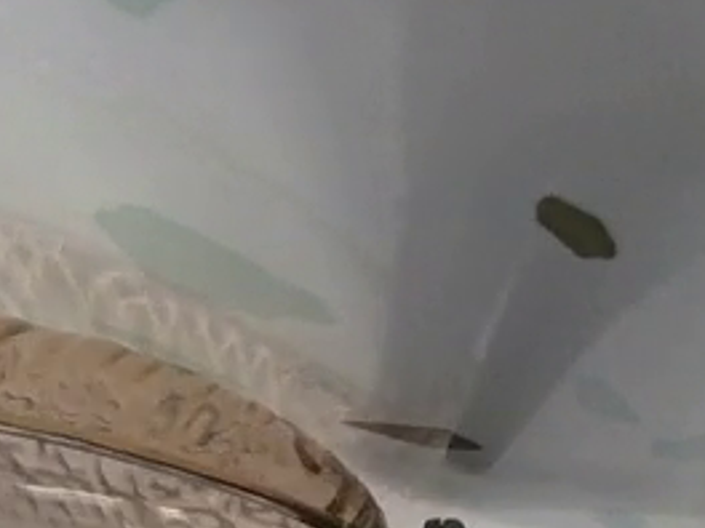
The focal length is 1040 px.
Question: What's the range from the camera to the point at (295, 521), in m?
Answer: 0.121 m

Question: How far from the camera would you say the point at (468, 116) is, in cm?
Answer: 6.2 cm

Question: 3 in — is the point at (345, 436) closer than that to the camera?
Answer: no

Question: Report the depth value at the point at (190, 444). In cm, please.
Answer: 11.1 cm

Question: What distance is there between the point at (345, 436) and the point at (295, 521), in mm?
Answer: 18 mm

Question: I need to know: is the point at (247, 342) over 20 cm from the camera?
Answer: no

